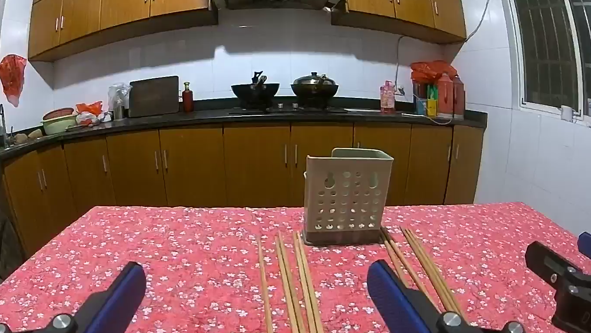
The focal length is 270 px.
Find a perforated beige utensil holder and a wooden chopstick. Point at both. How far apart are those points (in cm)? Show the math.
Perforated beige utensil holder: pixel (346, 186), depth: about 38.6 cm
Wooden chopstick: pixel (264, 290), depth: about 31.8 cm
Offset in the image plane: about 18.1 cm
Depth offset = 38.6 - 31.8 = 6.8 cm
Distance = sqrt(offset in the image plane^2 + depth offset^2) = sqrt(18.1^2 + 6.8^2) = 19.3 cm
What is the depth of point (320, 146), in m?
1.533
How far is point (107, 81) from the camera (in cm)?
189.9
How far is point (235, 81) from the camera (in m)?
1.938
